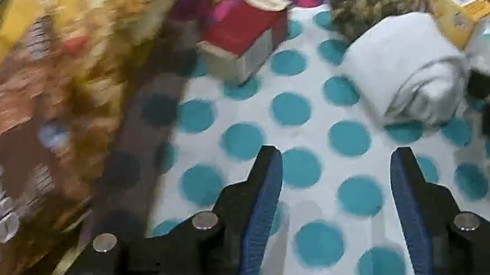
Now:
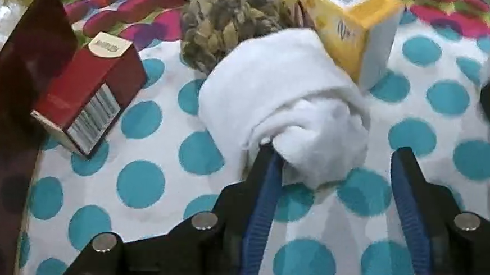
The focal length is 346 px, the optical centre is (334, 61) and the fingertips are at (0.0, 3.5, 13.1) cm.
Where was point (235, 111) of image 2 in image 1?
[388, 64]
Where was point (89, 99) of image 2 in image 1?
[256, 39]
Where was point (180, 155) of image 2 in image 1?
[323, 91]
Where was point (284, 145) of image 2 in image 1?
[431, 90]
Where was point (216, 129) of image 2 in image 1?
[366, 76]
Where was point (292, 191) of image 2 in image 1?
[405, 128]
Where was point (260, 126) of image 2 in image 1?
[414, 76]
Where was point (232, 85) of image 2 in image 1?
[382, 45]
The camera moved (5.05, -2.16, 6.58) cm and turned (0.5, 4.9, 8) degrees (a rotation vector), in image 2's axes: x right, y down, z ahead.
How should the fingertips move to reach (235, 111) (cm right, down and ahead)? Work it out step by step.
Same point in image 1: (388, 64)
Lens distortion: small
With the camera's turn undone = (388, 64) rotated by (-0.5, -4.9, -8) degrees = (358, 62)
Shift in x = 358 - 235 = 123 px
Pixels from centre = 358 - 334 = 24 px
Depth = (focal length × move right - pixels from centre × move ahead) / shift = (346 × 5.05 - 24 × 6.58) / 123 = (1747.3 - 157.92) / 123 = 1589.38 / 123 = 12.9 cm
Right of the camera ≈ -3.8 cm
Down from the camera ≈ 2.0 cm
Offset = (right, down, depth) - fingertips = (-3.8, 2.0, 12.9) - (0.0, 3.5, 13.1) = (-3.8, -1.5, -0.2) cm
If I closed now, would that point be between the fingertips? maybe
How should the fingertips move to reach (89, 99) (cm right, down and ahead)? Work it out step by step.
Same point in image 1: (256, 39)
Lens distortion: too large to triangulate
Estimated depth ≈ 13.1 cm
Right of the camera ≈ -11.4 cm
Down from the camera ≈ 1.8 cm
Offset = (right, down, depth) - fingertips = (-11.4, 1.8, 13.1) - (0.0, 3.5, 13.1) = (-11.4, -1.7, 0.0) cm
If I closed now, would that point be between the fingertips? no
